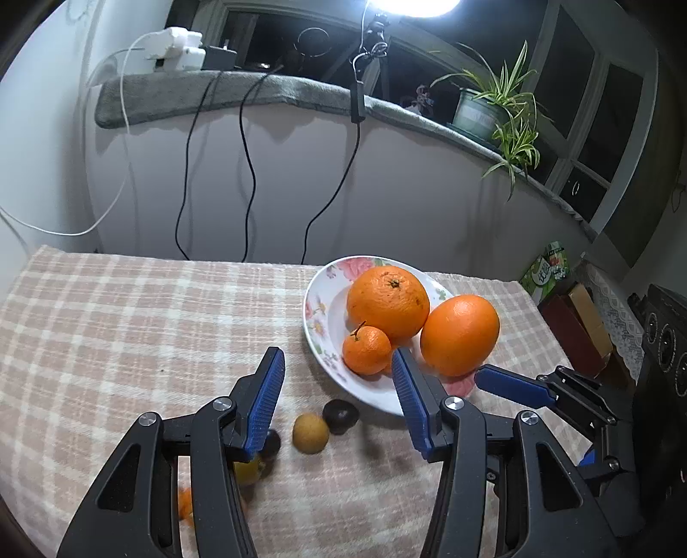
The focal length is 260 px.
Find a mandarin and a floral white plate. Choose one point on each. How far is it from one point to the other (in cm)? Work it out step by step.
Mandarin: at (366, 350), depth: about 19.0 cm
Floral white plate: at (320, 309), depth: about 22.2 cm
Gap across the image: about 4.5 cm
Depth gap = 22.2 - 19.0 = 3.2 cm
Distance = sqrt(gap across the image^2 + depth gap^2) = sqrt(4.5^2 + 3.2^2) = 5.5 cm
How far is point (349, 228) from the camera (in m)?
0.493
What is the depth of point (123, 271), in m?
0.208
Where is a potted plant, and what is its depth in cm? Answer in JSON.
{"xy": [494, 107], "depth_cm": 38.7}
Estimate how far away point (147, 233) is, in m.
0.387
